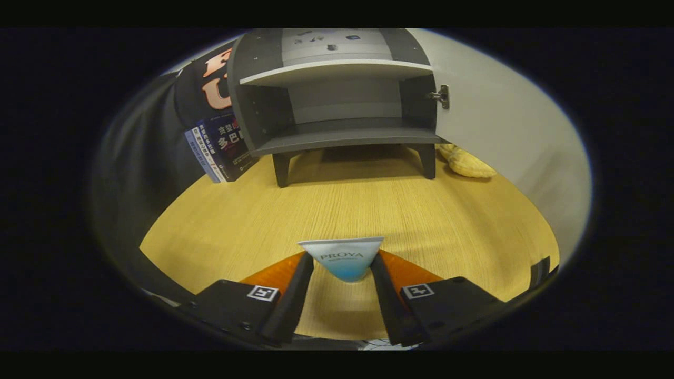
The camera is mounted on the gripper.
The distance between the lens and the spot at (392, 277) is 3.7 in.
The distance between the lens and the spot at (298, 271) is 4.1 in.
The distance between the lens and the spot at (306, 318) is 4.8 in.
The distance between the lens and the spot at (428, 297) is 2.4 in.
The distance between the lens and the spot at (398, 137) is 9.0 in.
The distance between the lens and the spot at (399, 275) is 3.7 in.
